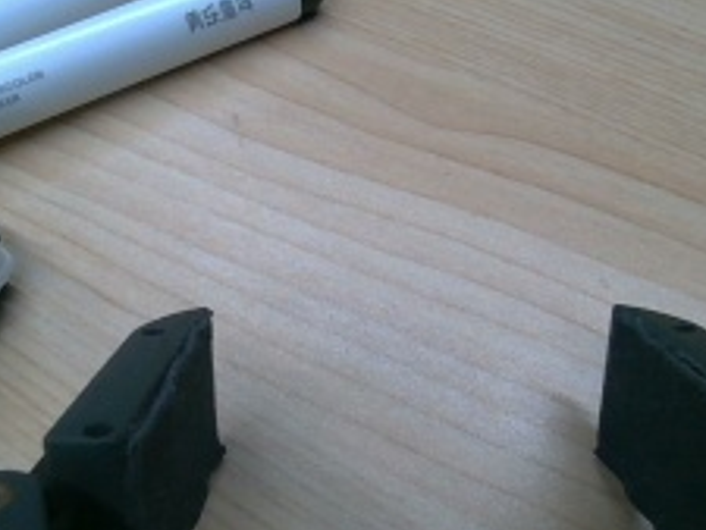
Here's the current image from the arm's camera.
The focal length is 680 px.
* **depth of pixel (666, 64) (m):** 0.16
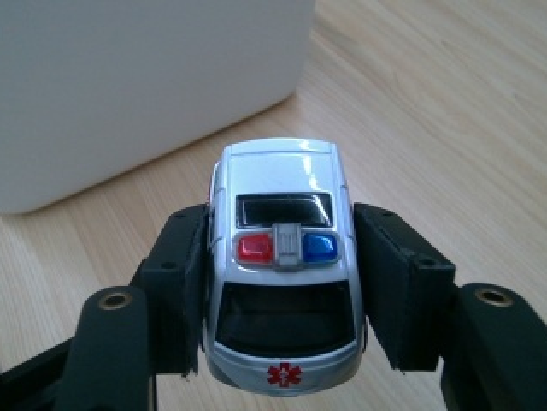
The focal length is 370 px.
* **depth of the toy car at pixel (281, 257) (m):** 0.08
